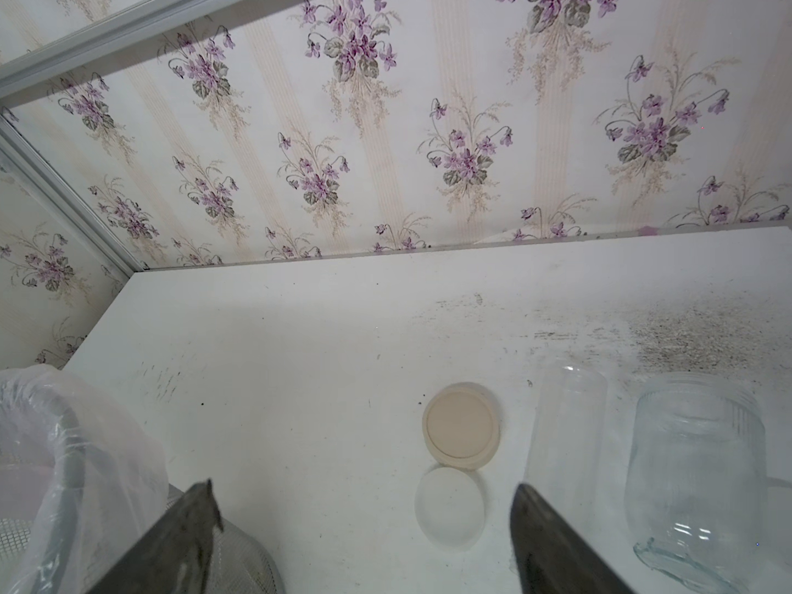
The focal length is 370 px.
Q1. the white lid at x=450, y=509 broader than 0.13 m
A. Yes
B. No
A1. B. No

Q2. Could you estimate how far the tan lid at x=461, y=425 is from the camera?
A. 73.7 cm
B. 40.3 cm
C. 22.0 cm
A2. B. 40.3 cm

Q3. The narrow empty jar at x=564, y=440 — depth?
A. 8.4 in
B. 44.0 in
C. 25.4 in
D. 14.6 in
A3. D. 14.6 in

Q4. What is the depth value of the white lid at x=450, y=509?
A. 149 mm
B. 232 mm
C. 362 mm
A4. C. 362 mm

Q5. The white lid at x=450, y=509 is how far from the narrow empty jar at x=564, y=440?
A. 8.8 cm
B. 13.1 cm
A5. B. 13.1 cm

